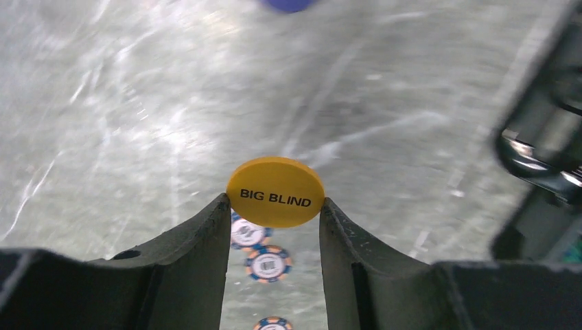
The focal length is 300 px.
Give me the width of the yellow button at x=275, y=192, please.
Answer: Best guess: 0.046 m.
